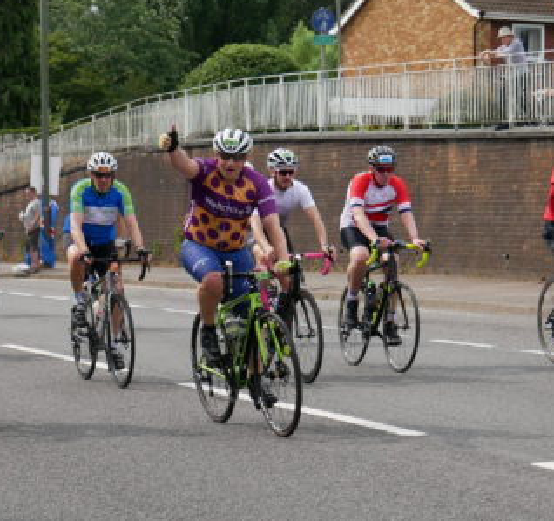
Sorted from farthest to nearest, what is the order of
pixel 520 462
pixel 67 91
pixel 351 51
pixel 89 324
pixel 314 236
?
pixel 67 91, pixel 351 51, pixel 314 236, pixel 89 324, pixel 520 462

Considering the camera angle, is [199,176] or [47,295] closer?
[199,176]

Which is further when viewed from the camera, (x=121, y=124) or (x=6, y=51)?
(x=6, y=51)

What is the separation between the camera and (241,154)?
1063 centimetres

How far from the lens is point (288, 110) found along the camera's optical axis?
38.3 metres

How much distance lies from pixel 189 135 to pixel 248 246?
32366 mm

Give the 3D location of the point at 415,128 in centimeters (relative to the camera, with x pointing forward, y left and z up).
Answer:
(3315, -262, 250)

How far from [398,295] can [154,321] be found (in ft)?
25.2

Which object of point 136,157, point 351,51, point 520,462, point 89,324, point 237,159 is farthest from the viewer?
point 351,51

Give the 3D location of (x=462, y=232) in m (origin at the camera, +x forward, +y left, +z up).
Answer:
(30.09, -3.20, 0.48)

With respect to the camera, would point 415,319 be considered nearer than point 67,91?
Yes

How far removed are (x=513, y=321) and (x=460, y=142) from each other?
10772mm

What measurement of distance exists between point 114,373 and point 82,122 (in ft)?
125

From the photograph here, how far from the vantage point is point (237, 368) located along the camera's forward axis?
34.9ft

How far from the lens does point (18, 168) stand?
54.0 meters

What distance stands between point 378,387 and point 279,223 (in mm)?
1832

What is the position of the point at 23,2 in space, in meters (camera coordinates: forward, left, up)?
(77.07, 11.11, 11.29)

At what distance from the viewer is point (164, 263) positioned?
138 feet

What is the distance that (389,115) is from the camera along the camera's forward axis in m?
34.3

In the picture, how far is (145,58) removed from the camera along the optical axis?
76.7 metres

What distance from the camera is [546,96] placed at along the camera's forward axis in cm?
2905

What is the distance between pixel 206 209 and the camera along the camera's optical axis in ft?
35.8

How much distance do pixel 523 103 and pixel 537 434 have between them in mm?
20181
